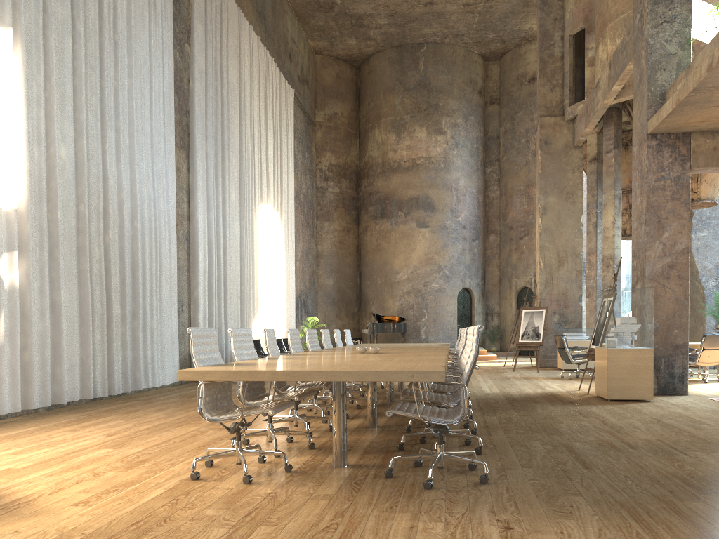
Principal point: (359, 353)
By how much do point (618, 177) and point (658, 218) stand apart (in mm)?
6544

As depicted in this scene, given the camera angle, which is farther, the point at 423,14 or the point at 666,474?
the point at 423,14

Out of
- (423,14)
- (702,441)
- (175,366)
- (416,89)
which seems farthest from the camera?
(416,89)

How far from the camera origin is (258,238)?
16.0 meters

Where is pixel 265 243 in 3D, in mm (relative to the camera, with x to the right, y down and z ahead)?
(-2531, -2945, 16662)

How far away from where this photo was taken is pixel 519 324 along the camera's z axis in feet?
48.7

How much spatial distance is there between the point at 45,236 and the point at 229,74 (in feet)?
26.8

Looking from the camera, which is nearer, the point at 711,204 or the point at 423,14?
the point at 711,204

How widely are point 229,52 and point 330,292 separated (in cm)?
1111

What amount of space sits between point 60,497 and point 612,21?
549 inches

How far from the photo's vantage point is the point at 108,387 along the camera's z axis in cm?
910

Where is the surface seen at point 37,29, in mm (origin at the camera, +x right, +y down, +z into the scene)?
(-3907, -3922, 7488)

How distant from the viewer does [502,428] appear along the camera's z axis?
20.3 feet

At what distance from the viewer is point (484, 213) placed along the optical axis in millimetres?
24225

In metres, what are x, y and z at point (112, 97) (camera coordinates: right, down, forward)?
(-3.66, -3.79, 9.14)

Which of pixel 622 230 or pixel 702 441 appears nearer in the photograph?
pixel 702 441

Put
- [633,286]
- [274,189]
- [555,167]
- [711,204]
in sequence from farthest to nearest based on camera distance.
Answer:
[274,189], [555,167], [711,204], [633,286]

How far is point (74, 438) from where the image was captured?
5.78 meters

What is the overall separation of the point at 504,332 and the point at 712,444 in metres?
19.1

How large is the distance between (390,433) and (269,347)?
4.67 ft

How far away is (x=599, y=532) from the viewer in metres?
3.00

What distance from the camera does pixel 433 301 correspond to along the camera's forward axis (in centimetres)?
2297

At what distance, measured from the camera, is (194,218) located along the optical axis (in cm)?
1220
